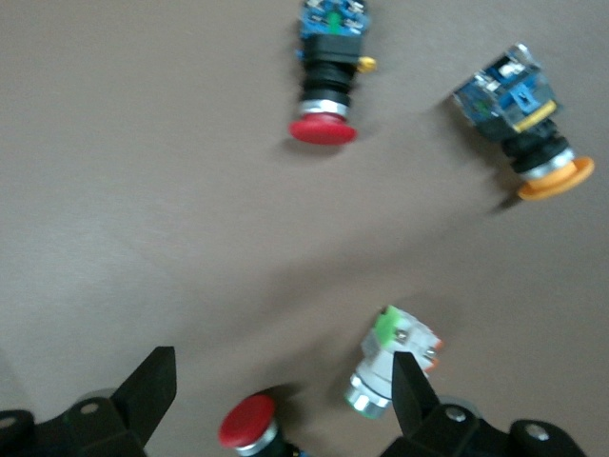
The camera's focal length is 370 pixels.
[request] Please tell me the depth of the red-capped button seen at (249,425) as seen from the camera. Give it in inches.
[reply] 8.7
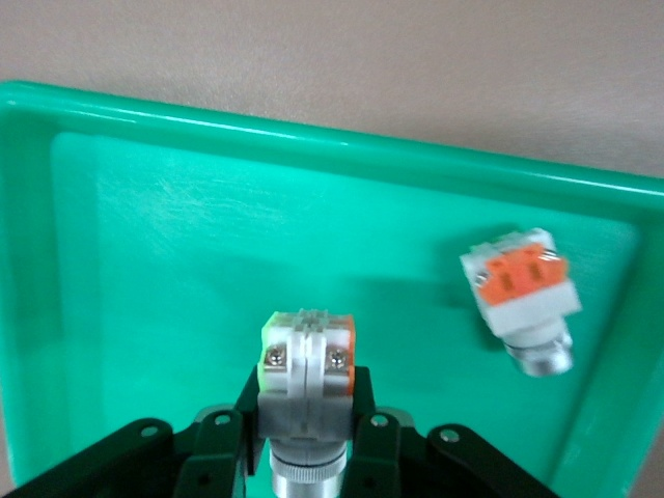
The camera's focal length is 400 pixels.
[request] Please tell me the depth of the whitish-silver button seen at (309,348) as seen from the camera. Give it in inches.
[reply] 5.2
